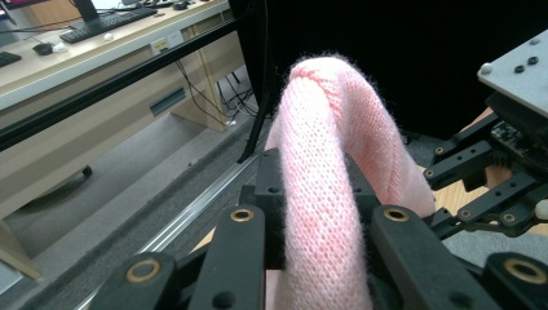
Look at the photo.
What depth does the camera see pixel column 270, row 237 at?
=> 8.2 centimeters
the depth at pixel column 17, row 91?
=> 92.7 centimeters
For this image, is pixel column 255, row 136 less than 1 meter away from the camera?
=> nope
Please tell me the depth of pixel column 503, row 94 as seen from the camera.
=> 18.2 centimeters
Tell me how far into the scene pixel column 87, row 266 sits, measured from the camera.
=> 119.3 centimeters
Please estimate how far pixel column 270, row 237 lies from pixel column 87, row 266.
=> 144.5 centimeters
